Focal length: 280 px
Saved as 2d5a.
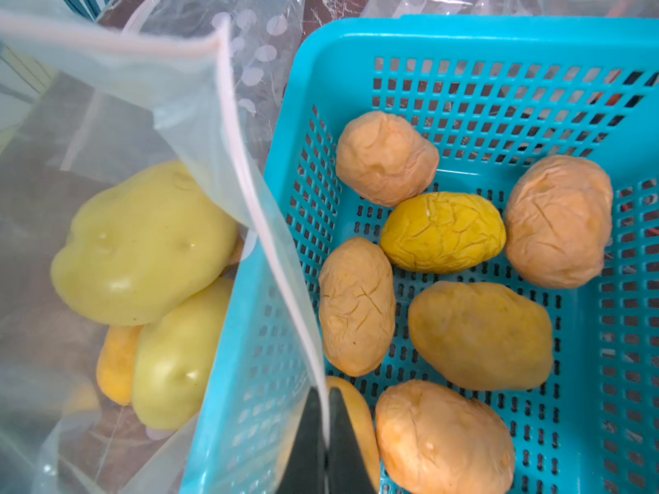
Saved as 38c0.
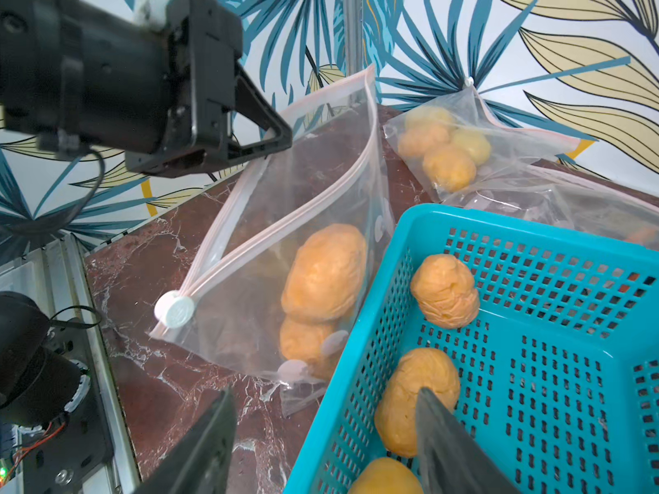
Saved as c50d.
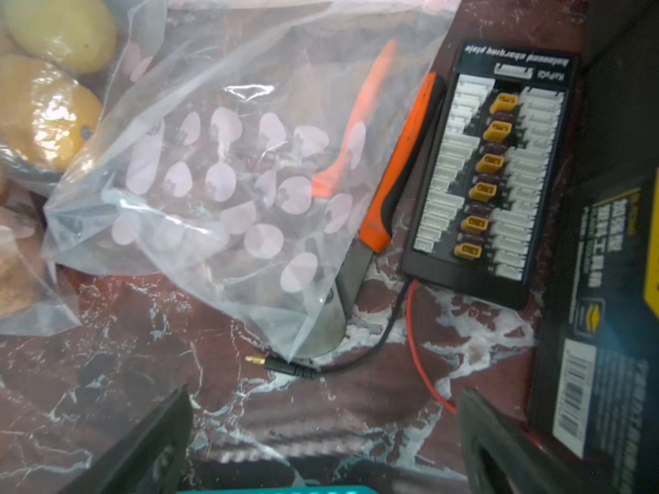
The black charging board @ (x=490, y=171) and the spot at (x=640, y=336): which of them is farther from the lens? black charging board @ (x=490, y=171)
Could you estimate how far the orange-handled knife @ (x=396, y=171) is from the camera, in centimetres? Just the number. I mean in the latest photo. 17.0
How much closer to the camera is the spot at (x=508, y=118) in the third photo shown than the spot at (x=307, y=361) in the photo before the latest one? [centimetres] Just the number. 5.7
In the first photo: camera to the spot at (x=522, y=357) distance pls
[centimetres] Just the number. 16.6
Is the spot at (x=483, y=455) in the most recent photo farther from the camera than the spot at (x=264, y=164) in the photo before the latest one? No
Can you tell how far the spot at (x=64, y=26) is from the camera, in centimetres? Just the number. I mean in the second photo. 10.2
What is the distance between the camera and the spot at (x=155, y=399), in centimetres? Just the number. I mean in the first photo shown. 15.9
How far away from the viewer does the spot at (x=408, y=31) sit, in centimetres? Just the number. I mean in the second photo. 60.1
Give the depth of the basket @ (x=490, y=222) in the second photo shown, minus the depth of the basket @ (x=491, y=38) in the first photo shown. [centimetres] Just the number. 12.0
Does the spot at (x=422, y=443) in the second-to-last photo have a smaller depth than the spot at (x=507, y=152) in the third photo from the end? Yes
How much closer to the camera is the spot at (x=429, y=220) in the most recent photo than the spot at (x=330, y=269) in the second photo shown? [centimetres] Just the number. 3.3
